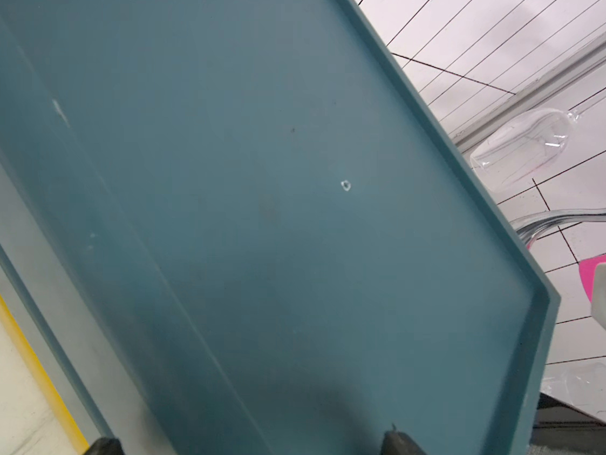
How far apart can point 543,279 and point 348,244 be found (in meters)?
0.12

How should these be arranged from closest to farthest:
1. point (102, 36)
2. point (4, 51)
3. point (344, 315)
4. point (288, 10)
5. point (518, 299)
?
point (4, 51) < point (102, 36) < point (344, 315) < point (288, 10) < point (518, 299)

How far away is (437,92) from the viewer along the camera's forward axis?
59.6 cm

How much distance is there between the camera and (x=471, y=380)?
0.458 ft

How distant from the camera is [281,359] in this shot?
3.90 inches

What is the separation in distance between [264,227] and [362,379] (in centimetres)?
5.2

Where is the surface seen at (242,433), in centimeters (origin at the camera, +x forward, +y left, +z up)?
(7.5, 1.3, -4.1)

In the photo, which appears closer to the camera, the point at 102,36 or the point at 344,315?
the point at 102,36

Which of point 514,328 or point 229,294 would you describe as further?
point 514,328

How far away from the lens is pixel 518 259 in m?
0.20

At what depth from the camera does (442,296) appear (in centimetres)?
14.9

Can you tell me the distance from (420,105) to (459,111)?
0.54 m

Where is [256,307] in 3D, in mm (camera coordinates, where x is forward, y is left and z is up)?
(100, 13, -21)

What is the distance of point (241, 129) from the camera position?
0.12 meters

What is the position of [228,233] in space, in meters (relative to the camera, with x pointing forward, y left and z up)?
(0.102, 0.022, -0.002)

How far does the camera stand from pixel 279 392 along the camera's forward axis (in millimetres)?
95

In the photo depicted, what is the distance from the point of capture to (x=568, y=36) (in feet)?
1.92

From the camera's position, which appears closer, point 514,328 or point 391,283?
point 391,283

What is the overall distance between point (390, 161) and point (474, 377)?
84mm

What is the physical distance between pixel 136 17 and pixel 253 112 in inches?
1.77

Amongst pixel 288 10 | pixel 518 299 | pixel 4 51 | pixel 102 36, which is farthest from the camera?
pixel 518 299

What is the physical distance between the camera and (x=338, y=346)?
0.11 metres
